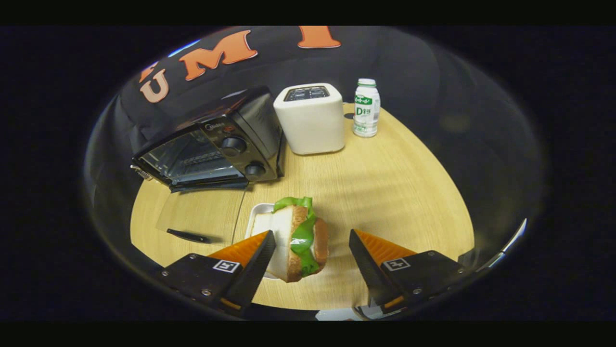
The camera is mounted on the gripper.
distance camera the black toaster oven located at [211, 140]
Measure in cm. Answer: Along the camera's viewing axis, the black toaster oven located at [211, 140] is 19.6 centimetres out.
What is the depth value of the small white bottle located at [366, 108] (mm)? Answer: Measured from the camera, the small white bottle located at [366, 108] is 307 millimetres away.
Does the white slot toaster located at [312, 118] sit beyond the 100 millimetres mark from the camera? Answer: yes
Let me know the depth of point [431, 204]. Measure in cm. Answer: From the lens, point [431, 204] is about 23.2 centimetres away.
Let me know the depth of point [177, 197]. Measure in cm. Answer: The camera sees point [177, 197] at a depth of 34.8 centimetres.
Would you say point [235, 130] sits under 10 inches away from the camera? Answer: yes
